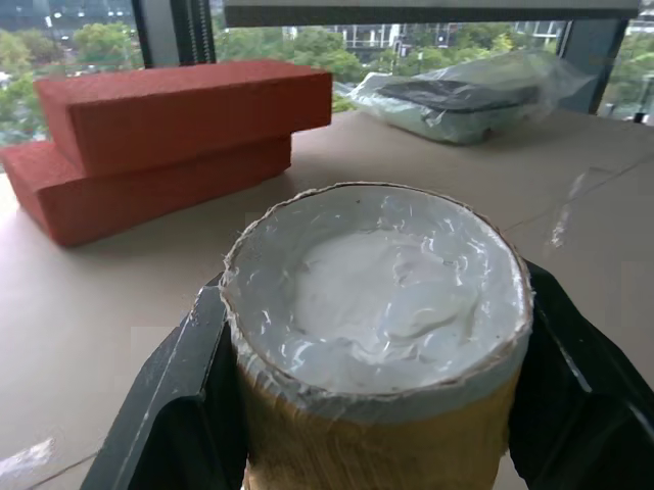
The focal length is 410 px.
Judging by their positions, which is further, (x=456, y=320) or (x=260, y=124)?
(x=260, y=124)

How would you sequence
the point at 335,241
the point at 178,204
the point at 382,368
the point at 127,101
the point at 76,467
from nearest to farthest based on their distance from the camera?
the point at 382,368 < the point at 335,241 < the point at 76,467 < the point at 127,101 < the point at 178,204

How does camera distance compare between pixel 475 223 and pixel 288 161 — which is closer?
pixel 475 223

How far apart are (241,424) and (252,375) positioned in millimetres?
13

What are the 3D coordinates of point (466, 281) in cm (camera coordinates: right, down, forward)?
(2.4, 0.6, 6.9)

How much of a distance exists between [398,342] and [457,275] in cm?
1.7

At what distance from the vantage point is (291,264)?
75 mm

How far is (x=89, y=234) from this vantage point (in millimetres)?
305

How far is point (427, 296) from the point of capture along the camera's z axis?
0.068 meters

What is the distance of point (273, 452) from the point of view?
0.064m

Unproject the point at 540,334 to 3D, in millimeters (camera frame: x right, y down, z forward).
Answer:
(34, 14, 65)

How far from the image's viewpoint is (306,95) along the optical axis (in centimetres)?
37.2

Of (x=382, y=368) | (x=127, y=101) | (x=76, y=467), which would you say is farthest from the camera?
(x=127, y=101)

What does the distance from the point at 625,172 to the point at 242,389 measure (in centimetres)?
54.2

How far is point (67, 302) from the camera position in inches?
9.93

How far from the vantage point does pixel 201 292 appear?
0.076 metres

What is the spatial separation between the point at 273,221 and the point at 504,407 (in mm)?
52

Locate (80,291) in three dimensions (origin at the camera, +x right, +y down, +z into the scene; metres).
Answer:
(-0.162, 0.030, 0.261)

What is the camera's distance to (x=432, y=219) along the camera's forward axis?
0.079 metres

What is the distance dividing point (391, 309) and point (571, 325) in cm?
2.9

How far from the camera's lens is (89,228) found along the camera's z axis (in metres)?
0.303

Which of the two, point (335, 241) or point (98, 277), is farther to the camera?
point (98, 277)
